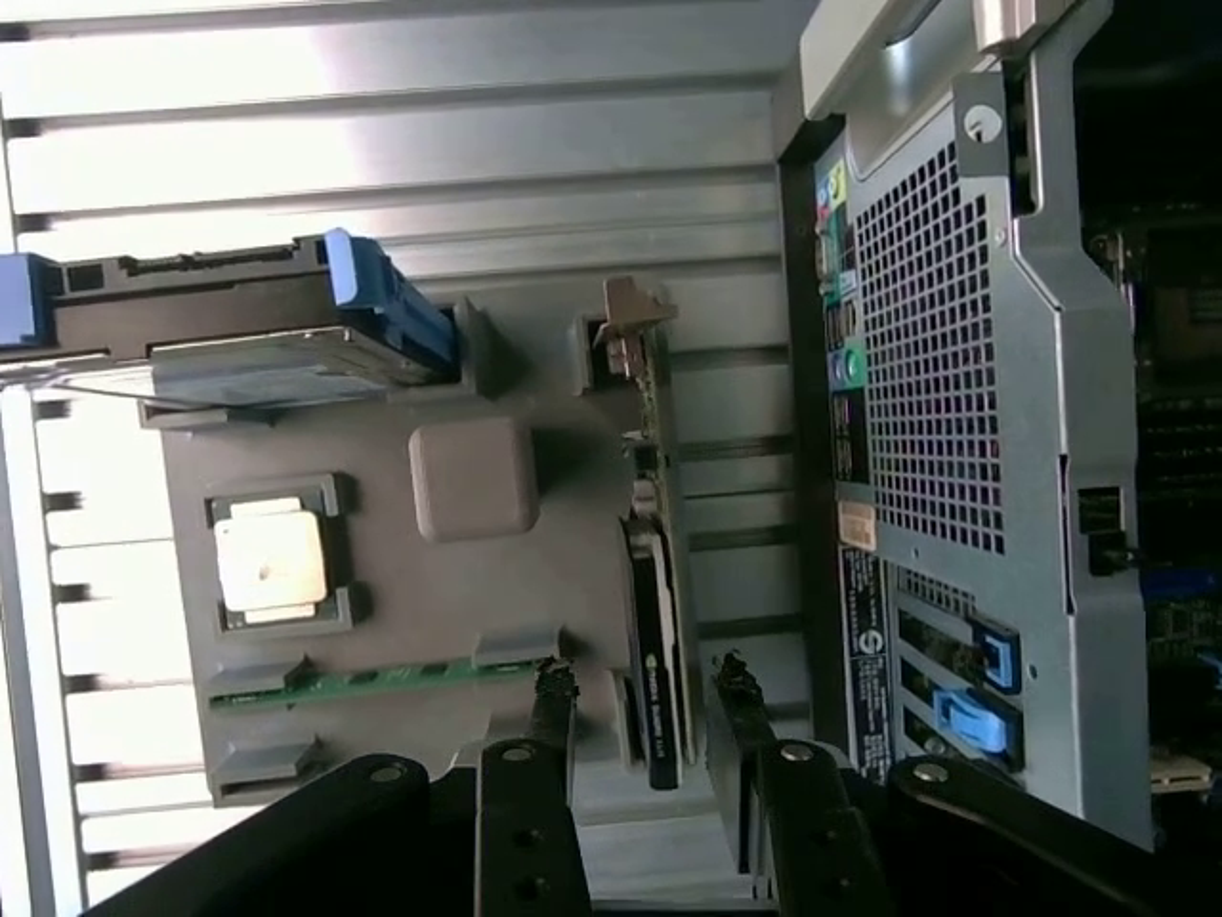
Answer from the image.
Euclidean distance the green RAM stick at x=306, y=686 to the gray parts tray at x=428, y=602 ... 0.06 m.
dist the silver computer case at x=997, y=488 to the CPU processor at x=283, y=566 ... 0.26 m.
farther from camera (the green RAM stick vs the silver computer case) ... The green RAM stick.
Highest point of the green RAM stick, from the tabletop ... 0.03 m.
